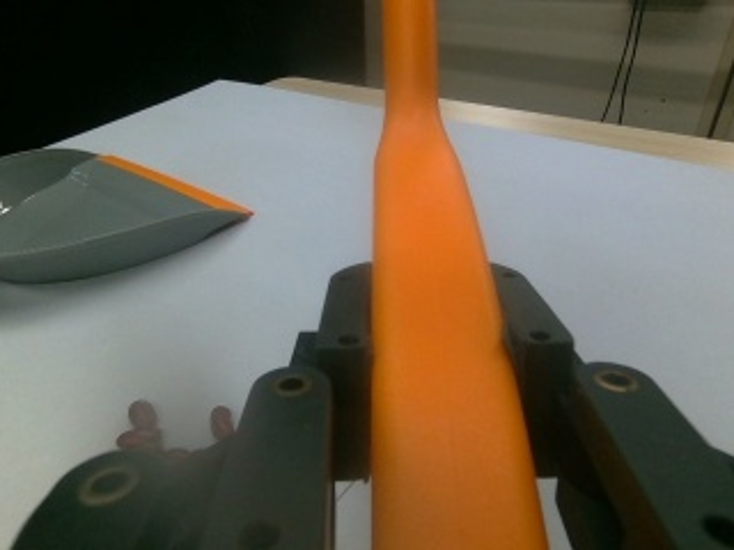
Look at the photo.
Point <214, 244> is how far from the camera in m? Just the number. 0.295
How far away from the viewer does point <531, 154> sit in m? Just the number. 0.355
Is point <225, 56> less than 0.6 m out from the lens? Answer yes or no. No.
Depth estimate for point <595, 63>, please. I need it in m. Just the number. 1.256
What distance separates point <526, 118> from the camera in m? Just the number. 0.463
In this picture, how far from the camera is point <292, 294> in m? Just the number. 0.251
